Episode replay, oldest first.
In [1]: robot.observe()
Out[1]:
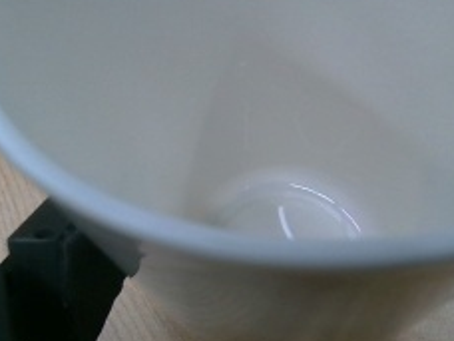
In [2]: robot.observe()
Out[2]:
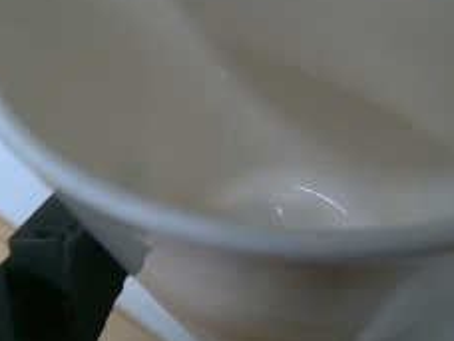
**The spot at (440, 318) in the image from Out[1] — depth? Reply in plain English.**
Maybe 121 mm.

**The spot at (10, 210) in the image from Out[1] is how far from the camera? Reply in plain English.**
That's 151 mm.

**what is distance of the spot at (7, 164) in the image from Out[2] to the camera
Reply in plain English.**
About 172 mm.

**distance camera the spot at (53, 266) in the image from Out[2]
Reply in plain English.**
Roughly 69 mm from the viewpoint.

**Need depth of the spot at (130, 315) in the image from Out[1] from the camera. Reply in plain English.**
Looks like 129 mm.

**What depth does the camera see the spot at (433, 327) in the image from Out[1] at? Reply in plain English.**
Approximately 120 mm.

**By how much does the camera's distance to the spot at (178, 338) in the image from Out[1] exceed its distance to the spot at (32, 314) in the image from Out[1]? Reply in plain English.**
52 mm behind.

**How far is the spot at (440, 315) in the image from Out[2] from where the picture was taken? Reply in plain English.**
The camera is 139 mm from the spot at (440, 315) in the image from Out[2].

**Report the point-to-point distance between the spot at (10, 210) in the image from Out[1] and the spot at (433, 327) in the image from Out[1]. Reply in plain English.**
About 138 mm.

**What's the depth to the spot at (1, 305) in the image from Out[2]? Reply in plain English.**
62 mm or so.

